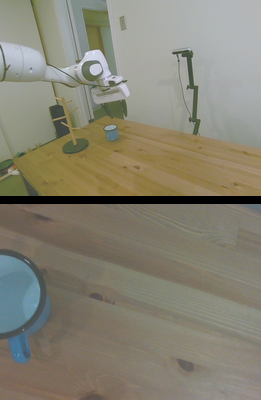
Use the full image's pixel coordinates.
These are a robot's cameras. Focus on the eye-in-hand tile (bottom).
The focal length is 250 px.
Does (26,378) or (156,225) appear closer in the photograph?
(26,378)

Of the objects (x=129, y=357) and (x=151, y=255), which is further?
(x=151, y=255)

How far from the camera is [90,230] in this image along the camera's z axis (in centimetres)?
36.4

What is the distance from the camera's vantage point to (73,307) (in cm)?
33.9

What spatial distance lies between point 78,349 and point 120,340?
0.06 meters

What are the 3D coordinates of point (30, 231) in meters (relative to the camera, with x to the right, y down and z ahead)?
(-0.138, -0.102, 0.348)

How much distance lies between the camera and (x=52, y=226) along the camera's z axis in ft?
1.17

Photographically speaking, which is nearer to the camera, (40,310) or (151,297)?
(40,310)

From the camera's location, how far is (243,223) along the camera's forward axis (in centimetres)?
41.5

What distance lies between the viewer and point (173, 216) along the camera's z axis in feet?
1.29

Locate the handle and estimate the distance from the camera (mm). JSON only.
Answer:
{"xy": [19, 350], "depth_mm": 276}

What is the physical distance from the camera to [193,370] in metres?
0.35

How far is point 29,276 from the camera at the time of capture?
1.095 feet

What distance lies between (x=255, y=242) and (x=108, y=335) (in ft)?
0.95

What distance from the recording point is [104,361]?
333 mm

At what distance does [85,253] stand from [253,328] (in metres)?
0.28

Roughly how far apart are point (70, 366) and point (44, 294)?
11.3cm

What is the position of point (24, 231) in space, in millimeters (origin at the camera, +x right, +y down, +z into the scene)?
(-146, -102, 346)
